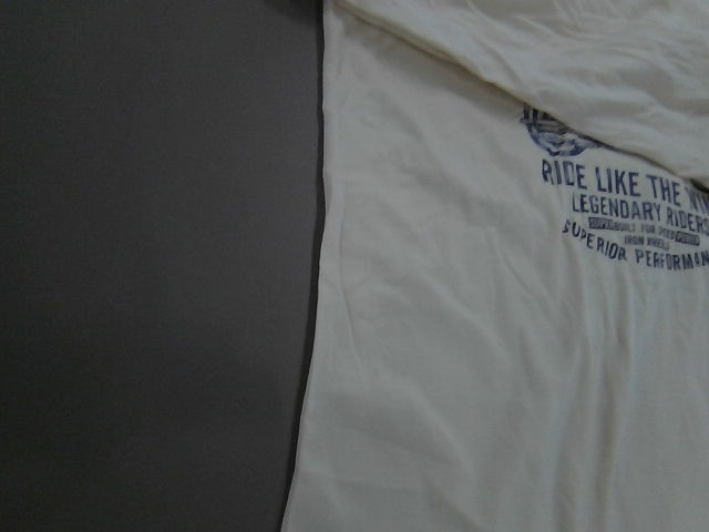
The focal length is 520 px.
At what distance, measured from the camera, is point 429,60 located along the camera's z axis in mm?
299

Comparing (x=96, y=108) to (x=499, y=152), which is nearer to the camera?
(x=96, y=108)

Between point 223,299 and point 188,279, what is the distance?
0.018 meters

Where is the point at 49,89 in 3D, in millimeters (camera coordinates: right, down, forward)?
(-139, -82, 233)

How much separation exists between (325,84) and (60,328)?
0.174 metres

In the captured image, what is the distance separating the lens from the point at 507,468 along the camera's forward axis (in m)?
0.260

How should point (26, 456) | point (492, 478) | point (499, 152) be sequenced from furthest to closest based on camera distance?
point (499, 152) → point (492, 478) → point (26, 456)

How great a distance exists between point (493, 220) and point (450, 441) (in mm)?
123

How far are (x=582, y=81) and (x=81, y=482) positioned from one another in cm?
34.7

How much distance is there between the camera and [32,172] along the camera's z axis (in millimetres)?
223

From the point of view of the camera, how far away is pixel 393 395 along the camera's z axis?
0.822 feet

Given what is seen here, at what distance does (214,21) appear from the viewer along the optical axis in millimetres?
265

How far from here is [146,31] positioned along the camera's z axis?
9.95 inches

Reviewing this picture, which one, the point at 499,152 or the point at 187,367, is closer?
the point at 187,367

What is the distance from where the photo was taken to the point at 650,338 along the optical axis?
308mm

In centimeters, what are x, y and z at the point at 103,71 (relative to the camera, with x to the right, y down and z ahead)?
(-11.8, -9.3, 24.2)

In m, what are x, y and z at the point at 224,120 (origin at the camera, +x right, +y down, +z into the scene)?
(-0.065, -0.074, 0.256)

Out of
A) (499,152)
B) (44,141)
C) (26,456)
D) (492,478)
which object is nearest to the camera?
(26,456)

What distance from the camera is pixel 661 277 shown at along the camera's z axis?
1.057 feet

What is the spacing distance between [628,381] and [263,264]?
0.217 meters

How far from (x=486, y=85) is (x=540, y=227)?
91 mm

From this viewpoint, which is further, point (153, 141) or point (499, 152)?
point (499, 152)

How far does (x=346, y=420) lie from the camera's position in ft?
0.789
